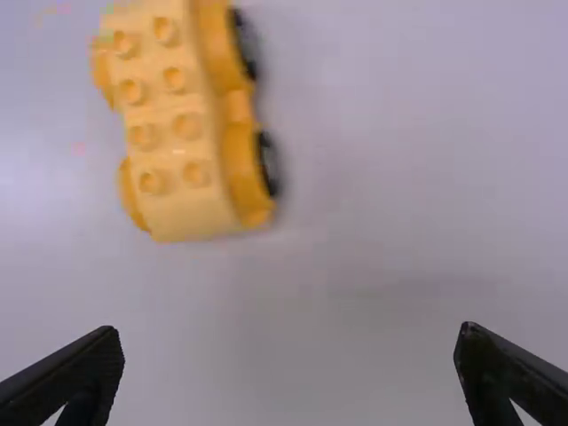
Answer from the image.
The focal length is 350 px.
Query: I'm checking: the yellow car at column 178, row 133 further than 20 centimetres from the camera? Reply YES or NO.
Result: NO
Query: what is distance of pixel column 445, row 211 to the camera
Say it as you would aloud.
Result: fourteen centimetres
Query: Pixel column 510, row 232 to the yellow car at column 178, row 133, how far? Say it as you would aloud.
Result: thirteen centimetres
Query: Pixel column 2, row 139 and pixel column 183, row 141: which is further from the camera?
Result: pixel column 2, row 139
